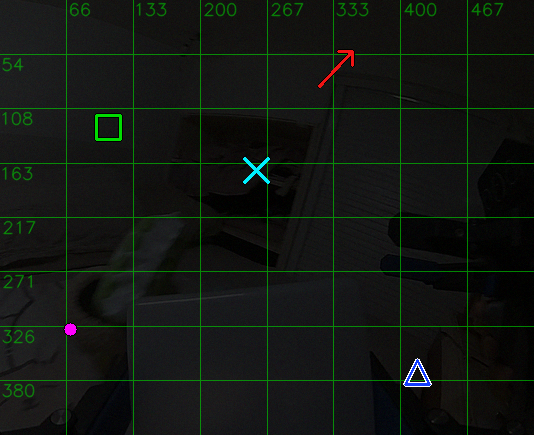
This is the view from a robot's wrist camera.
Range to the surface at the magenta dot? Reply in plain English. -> I'd estimate 0.241 m.
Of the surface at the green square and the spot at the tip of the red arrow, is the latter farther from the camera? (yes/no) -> No
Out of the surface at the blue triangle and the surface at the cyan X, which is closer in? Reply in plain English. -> The surface at the blue triangle, it seems.
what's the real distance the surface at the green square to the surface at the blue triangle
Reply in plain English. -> About 1.518 m apart.
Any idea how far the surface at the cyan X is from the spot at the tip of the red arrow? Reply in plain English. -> Roughly 0.655 m.
